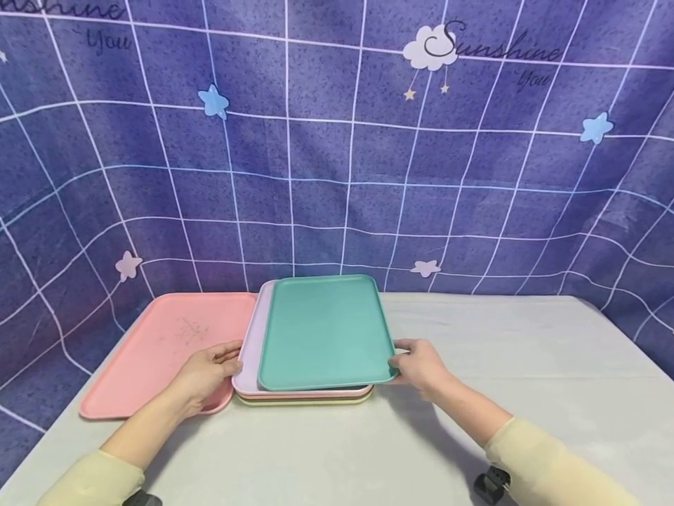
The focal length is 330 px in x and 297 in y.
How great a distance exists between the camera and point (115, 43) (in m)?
0.482

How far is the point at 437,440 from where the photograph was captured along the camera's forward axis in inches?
18.51

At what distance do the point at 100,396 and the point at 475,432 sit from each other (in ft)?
1.792

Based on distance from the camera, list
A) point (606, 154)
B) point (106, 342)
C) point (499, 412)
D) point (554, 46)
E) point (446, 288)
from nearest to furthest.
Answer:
point (499, 412)
point (554, 46)
point (606, 154)
point (106, 342)
point (446, 288)

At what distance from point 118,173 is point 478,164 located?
63.2 centimetres

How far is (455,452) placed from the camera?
17.88 inches

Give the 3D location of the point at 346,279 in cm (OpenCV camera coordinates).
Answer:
(2.1, 6.5, 74.6)

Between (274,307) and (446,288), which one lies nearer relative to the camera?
(274,307)

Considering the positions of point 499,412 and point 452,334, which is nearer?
point 499,412

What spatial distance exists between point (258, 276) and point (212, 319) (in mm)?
135

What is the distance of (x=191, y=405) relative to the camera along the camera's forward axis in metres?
0.440

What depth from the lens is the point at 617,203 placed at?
2.080 ft

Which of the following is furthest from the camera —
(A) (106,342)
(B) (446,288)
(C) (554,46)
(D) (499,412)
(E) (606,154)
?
(B) (446,288)

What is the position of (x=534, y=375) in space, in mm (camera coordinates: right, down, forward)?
(331, 228, 546)

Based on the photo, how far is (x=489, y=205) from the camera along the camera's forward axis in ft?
2.060

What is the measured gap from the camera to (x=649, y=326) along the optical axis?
0.607 m

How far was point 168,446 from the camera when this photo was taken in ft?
1.545

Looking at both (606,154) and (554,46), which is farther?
(606,154)

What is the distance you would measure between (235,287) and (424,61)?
0.602m

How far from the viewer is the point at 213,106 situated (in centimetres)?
52.2

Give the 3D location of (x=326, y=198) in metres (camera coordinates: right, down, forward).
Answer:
(-0.018, -0.111, 0.613)

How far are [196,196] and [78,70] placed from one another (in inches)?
9.67

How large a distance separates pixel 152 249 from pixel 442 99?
0.630 m
